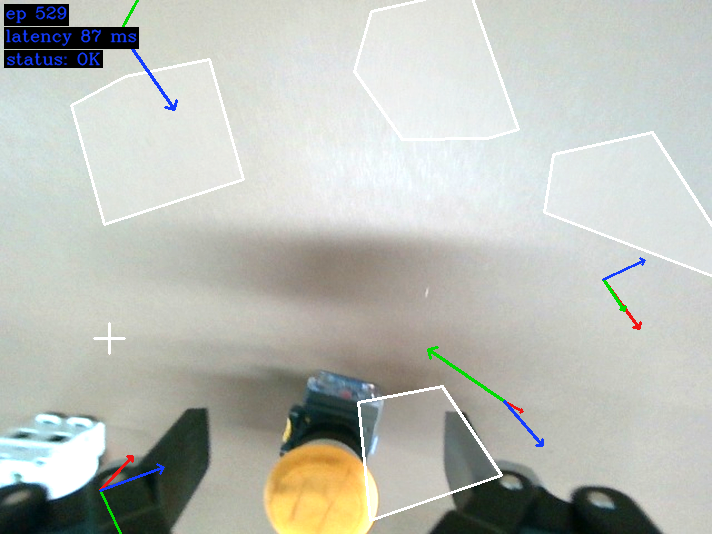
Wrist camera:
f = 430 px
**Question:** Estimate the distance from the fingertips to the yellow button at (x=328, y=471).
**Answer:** about 2.2cm

